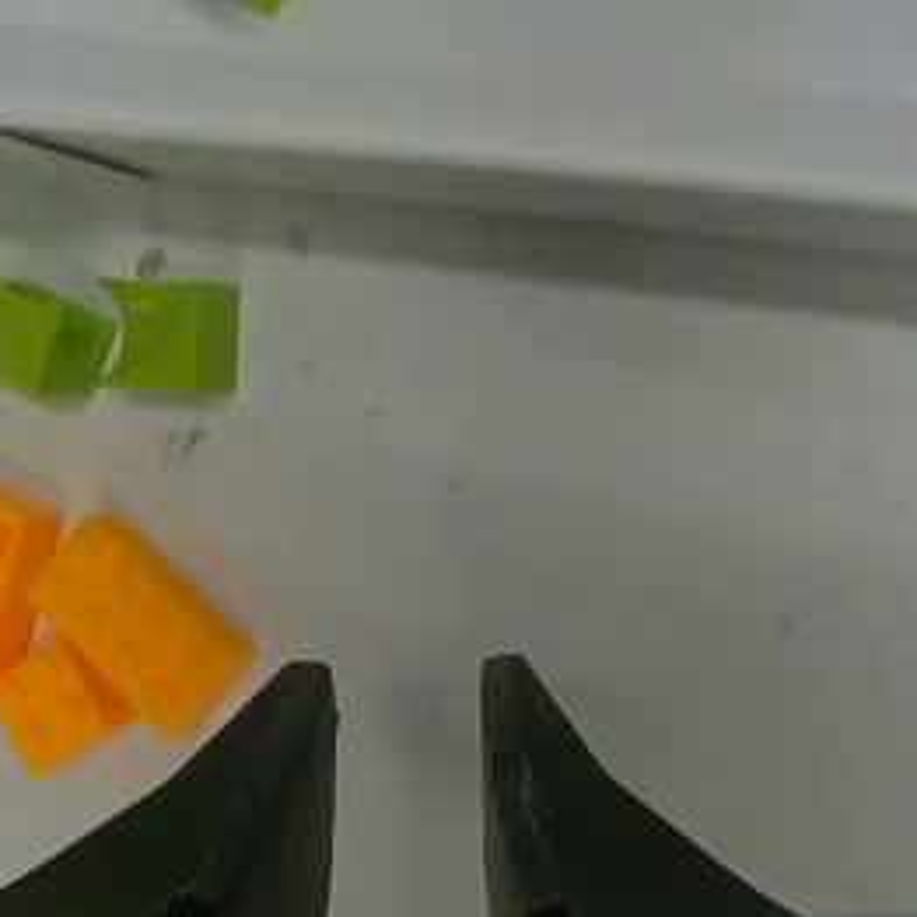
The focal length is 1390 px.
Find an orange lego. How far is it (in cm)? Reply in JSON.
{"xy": [141, 624], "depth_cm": 20.0}
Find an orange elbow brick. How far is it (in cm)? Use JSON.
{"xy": [54, 701], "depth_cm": 20.7}
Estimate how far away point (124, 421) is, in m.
0.210
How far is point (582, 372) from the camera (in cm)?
18.6
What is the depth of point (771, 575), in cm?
17.9
